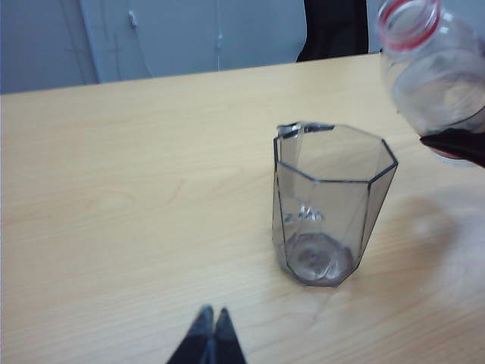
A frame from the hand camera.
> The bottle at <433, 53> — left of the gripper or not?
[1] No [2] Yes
1
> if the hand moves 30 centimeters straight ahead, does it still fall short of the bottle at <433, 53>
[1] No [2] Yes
1
